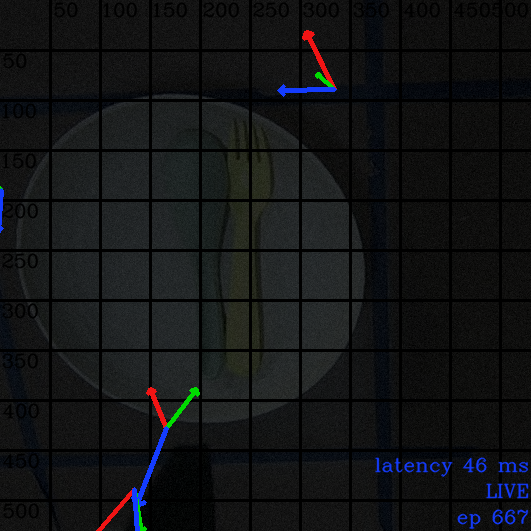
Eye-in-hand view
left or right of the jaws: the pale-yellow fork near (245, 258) left
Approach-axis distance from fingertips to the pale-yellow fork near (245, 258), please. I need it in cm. approximately 25.8 cm
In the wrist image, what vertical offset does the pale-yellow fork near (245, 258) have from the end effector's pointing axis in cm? up: 0.2 cm
